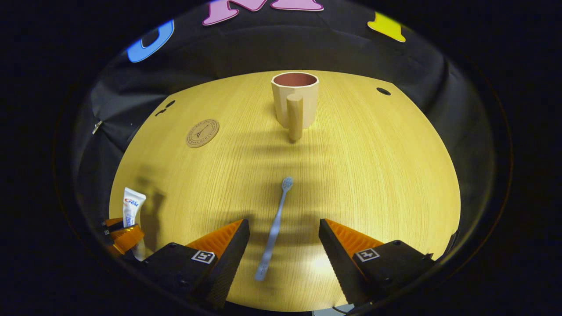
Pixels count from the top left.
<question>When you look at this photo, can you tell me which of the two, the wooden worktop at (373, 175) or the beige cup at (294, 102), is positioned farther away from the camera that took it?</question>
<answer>The more distant is the wooden worktop.</answer>
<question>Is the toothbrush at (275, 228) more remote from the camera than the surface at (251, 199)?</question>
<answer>No.</answer>
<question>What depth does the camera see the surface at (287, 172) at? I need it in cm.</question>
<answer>That's 21.2 cm.</answer>
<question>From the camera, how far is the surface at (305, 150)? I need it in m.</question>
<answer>I'd estimate 0.230 m.</answer>
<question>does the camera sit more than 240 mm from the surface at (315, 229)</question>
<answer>No.</answer>
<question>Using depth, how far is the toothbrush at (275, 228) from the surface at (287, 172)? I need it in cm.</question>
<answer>I'd say 9.4 cm.</answer>
